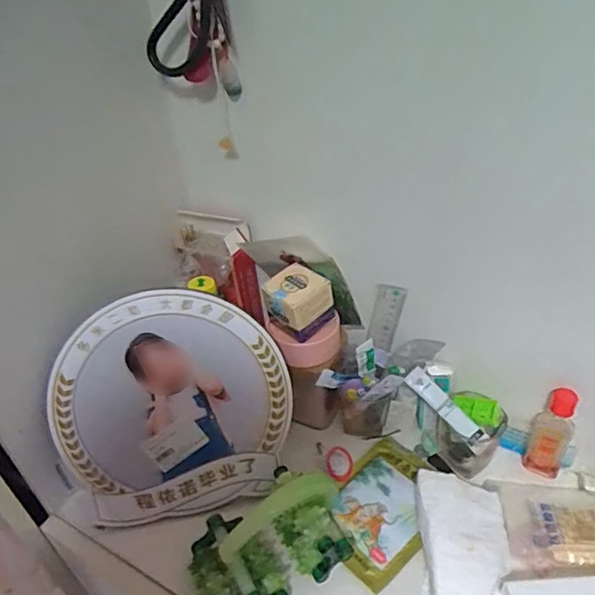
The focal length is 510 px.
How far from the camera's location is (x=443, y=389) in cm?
55.5

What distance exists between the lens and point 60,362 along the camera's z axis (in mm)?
506

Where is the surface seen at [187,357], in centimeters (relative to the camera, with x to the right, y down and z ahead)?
(-11.0, 6.0, 51.8)

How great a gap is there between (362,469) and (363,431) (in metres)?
0.06

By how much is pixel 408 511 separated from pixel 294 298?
0.25m

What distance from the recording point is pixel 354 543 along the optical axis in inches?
20.23

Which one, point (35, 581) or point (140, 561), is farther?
point (35, 581)

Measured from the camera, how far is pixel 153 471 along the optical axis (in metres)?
0.54

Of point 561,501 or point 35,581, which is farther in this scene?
point 35,581

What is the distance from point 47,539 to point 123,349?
0.811 ft

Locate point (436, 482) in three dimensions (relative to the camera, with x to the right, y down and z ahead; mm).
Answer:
(140, 187, 518)

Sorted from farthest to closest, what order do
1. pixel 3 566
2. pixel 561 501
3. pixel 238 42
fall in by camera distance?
pixel 3 566 > pixel 561 501 > pixel 238 42

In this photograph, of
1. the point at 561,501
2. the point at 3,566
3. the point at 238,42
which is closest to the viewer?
the point at 238,42

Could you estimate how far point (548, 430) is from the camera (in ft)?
1.76

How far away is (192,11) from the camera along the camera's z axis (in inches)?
18.86

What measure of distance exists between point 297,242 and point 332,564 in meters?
0.32

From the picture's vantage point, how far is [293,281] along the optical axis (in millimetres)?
558

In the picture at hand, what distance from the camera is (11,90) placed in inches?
16.38

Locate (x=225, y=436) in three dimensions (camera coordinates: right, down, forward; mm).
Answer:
(-76, 146, 540)

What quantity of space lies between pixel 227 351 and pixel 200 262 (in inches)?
5.27

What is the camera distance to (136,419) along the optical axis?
527 mm

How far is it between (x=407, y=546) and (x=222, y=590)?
0.18 m
